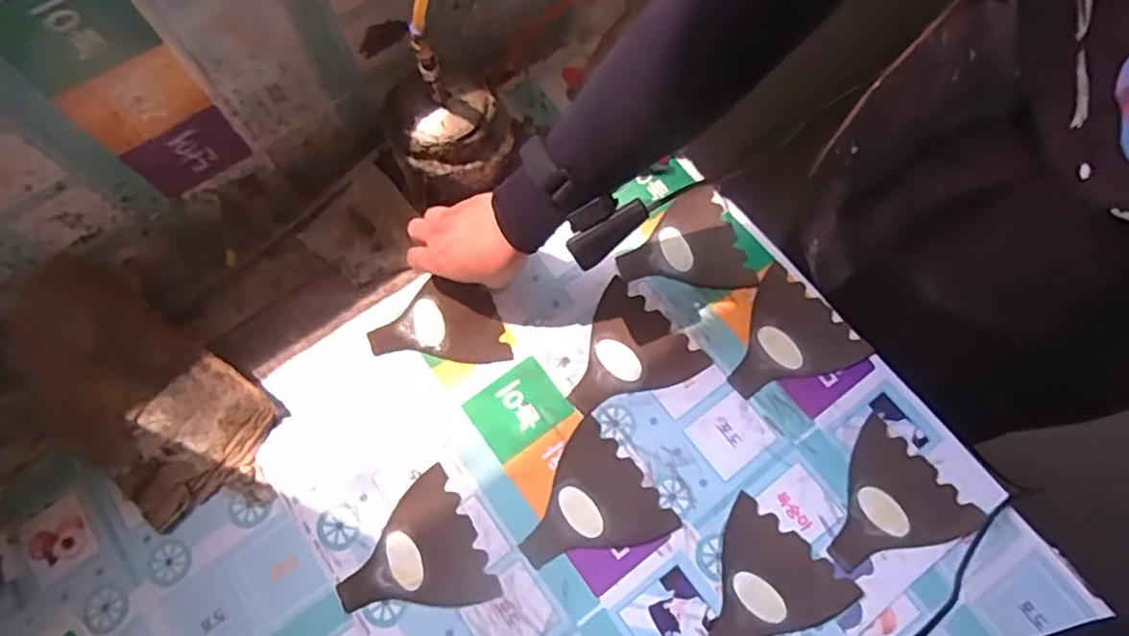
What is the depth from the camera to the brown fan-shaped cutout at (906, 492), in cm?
56.3
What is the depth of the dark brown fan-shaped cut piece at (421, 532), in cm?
54.9
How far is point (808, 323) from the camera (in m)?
0.61
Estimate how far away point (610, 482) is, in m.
0.56
